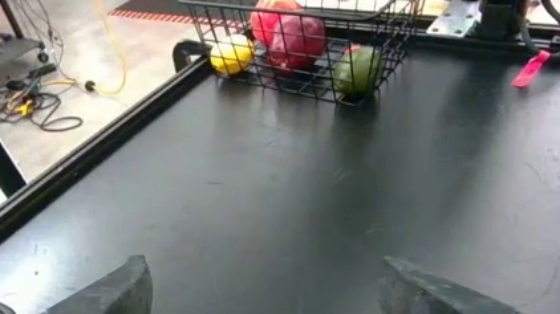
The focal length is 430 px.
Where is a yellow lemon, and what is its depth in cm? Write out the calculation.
Location: (231, 52)
Edge pixels: (210, 54), (252, 54)
Size in the image = 252 - 210 = 42 px
Physical size ≈ 6.1 cm
Distance from the camera = focal length · physical size / size in the image = 430 · 6.1 / 42 = 62.5 cm
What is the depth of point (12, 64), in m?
3.203
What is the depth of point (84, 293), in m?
0.083
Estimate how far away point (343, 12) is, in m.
0.713
